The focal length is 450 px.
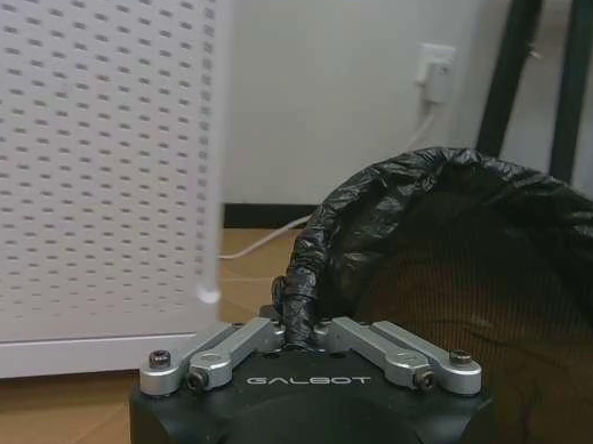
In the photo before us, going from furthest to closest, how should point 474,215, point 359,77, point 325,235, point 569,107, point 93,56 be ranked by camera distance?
1. point 359,77
2. point 569,107
3. point 93,56
4. point 474,215
5. point 325,235

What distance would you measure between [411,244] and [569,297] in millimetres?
84

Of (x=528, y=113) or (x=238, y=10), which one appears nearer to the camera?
(x=238, y=10)

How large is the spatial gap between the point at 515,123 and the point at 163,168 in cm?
97.7

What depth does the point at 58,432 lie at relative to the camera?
473 mm

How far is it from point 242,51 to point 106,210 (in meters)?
0.58

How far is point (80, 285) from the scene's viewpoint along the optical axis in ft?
1.43

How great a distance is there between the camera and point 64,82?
362 millimetres

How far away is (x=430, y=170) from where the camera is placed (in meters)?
0.23

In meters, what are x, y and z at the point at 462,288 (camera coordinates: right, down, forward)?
(0.093, 0.037, 0.260)

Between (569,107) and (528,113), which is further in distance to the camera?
(528,113)

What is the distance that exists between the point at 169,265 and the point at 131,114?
15.4cm

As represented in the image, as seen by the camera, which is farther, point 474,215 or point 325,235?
point 474,215

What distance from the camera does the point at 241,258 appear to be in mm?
897

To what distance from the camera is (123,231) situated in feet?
1.40

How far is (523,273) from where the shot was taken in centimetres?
25.0

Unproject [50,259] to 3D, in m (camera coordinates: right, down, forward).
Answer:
(-0.234, 0.036, 0.417)

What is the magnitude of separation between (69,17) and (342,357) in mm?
345

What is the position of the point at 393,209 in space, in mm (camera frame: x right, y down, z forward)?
(47, -6, 224)

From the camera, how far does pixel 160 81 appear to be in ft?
1.26

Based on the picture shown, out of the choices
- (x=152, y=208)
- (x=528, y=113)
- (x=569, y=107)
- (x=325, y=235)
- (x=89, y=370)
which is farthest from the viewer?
(x=528, y=113)

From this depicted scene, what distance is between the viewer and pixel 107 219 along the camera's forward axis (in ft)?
1.37

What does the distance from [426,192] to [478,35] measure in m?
0.92
